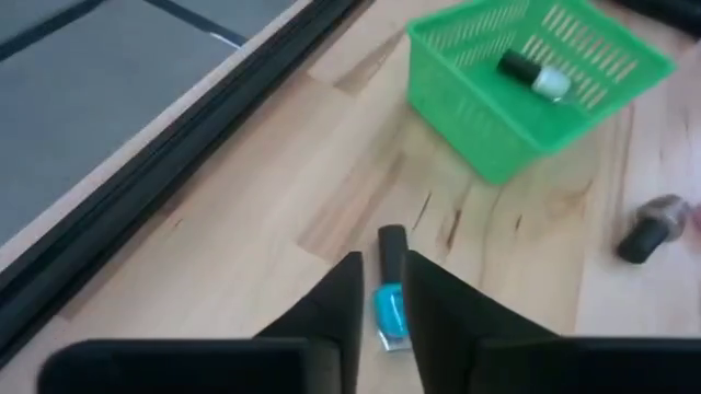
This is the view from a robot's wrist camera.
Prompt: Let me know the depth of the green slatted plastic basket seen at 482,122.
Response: About 0.200 m

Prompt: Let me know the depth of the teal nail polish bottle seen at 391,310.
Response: About 0.173 m

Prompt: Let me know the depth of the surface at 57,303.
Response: About 0.157 m

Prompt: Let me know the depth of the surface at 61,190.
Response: About 1.078 m

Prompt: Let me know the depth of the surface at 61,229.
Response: About 0.163 m

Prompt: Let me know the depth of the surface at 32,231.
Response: About 0.169 m

